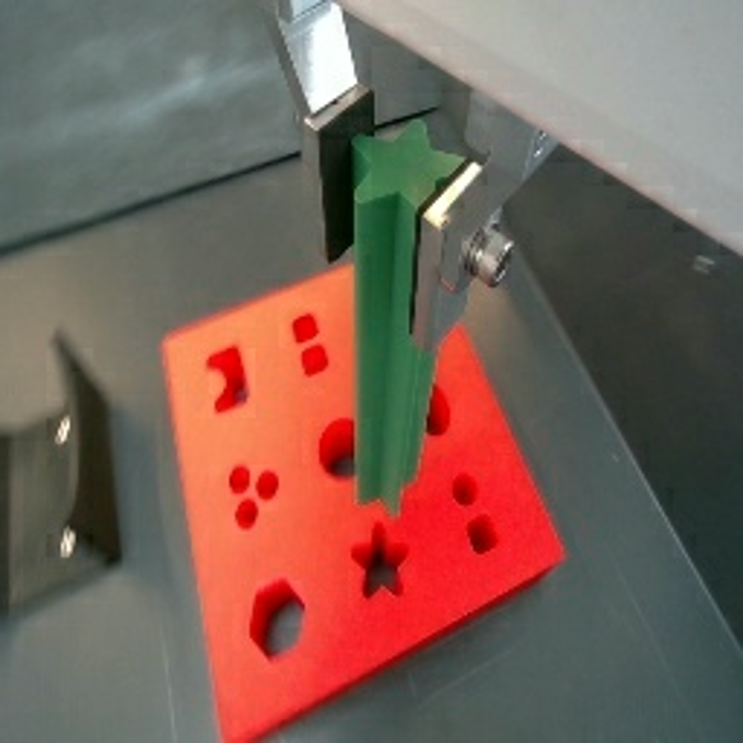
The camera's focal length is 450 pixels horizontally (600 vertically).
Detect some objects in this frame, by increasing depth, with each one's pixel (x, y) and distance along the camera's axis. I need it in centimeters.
- red shape sorter board: [309, 590]; 29.0 cm
- black metal bracket: [59, 518]; 35.4 cm

